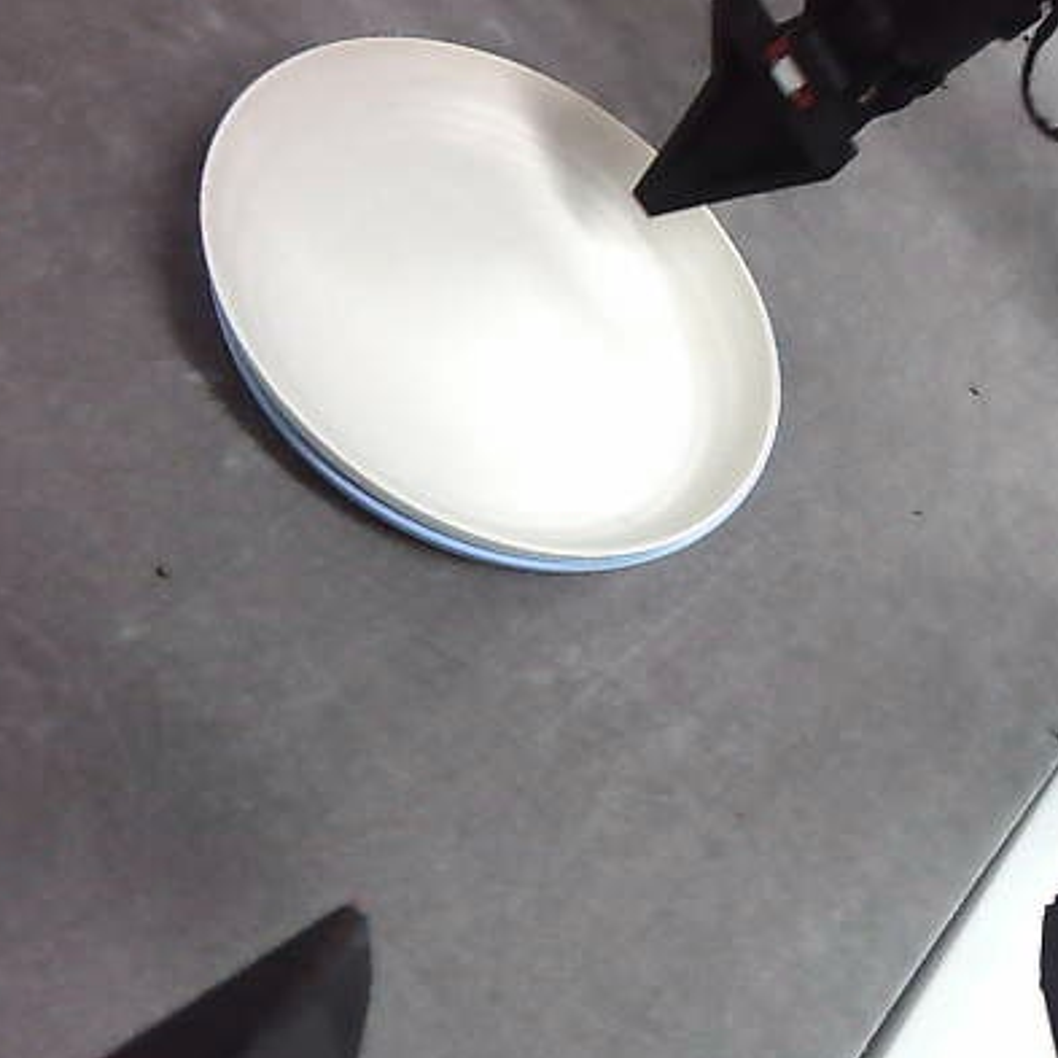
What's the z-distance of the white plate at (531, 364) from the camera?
Close to 441 millimeters.

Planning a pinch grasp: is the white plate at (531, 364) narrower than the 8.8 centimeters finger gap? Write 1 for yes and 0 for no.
0

